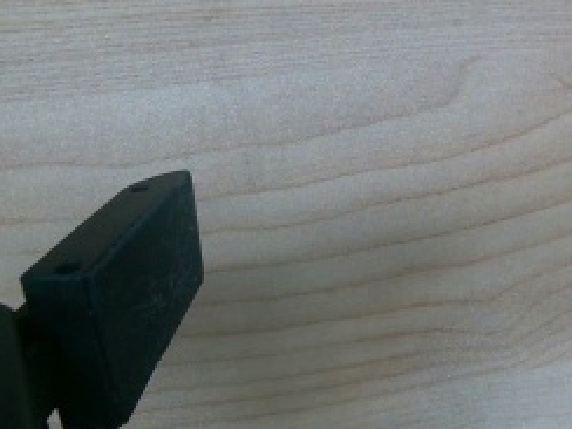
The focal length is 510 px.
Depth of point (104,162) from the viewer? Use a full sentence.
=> Point (104,162) appears at a camera distance of 0.129 m.
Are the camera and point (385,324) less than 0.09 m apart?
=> no
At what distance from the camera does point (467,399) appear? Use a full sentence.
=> By my estimate, point (467,399) is 0.120 m from the camera.
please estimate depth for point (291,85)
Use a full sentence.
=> The distance between the lens and point (291,85) is 0.134 m.
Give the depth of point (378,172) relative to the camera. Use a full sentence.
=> The camera is separated from point (378,172) by 0.130 m.
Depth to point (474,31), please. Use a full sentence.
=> The estimated depth of point (474,31) from the camera is 0.139 m.
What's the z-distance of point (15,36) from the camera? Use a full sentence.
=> Point (15,36) sits 0.135 m from the camera.
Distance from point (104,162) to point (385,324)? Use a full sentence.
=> The actual distance between point (385,324) and point (104,162) is close to 0.078 m.
